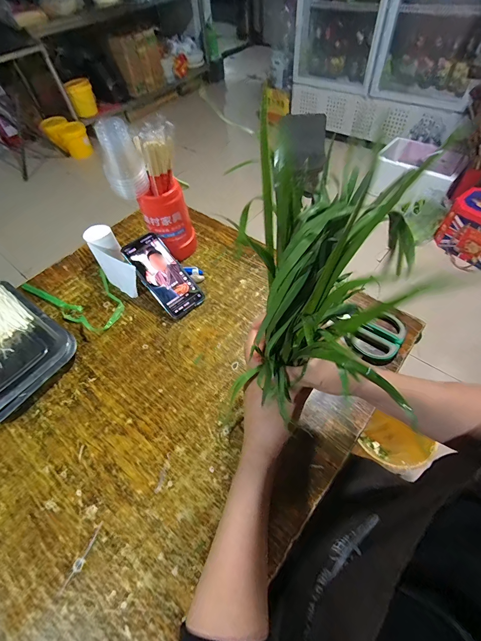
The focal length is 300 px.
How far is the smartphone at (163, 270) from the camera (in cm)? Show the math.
Edges: (134, 240), (191, 311)
Real size parallel to the image plane ≈ 17.5 cm
Size in the image = √((191 − 134)² + (311 − 240)²) = 91 px
Distance from the camera = focal length × real size ÷ size in the image = 300 × 17.5 ÷ 91 = 57.7 cm
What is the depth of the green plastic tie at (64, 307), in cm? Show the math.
Edges: (22, 290), (105, 274)
Real size parallel to the image plane ≈ 16.9 cm
Size in the image = √((105 − 22)² + (290 − 274)²) = 85 px
Distance from the camera = focal length × real size ÷ size in the image = 300 × 16.9 ÷ 85 = 59.6 cm
